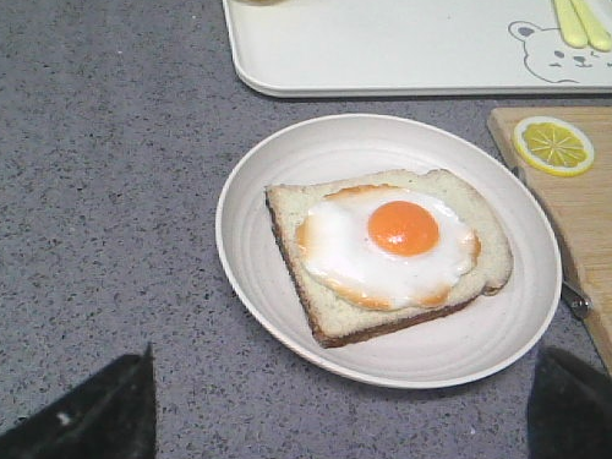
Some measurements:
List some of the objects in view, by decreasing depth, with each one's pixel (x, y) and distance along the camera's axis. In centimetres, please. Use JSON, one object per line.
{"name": "lemon slice", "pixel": [553, 146], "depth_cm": 42.7}
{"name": "fried egg", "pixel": [386, 247], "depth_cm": 33.3}
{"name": "white plate", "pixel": [491, 334], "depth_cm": 33.2}
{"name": "bread slice", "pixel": [333, 322], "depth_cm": 30.8}

